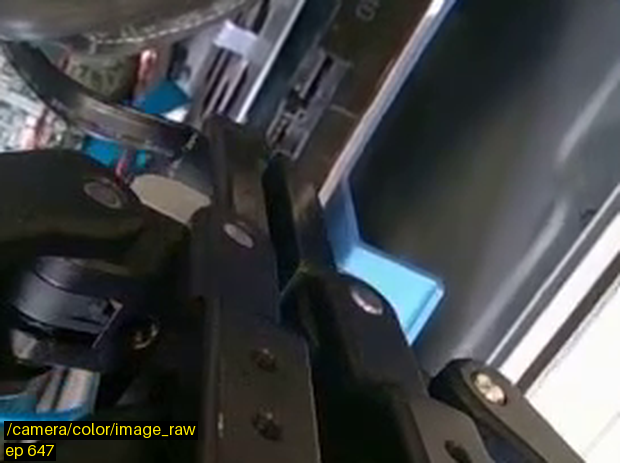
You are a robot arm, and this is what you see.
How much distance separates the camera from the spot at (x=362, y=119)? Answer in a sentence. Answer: The spot at (x=362, y=119) appears at a camera distance of 7.0 in.
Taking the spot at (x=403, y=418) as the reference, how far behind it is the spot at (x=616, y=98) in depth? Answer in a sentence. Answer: The distance from the camera to the spot at (x=616, y=98) exceeds that to the spot at (x=403, y=418) by 3.7 in.
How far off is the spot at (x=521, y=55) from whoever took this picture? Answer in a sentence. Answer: The distance between the lens and the spot at (x=521, y=55) is 9.7 in.
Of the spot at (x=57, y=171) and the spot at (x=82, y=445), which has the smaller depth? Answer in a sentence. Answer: The nearer to the camera, of the spot at (x=57, y=171) and the spot at (x=82, y=445), is the spot at (x=82, y=445).
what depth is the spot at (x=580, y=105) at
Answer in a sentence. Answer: Seen from the camera, the spot at (x=580, y=105) lies at a depth of 8.1 in.
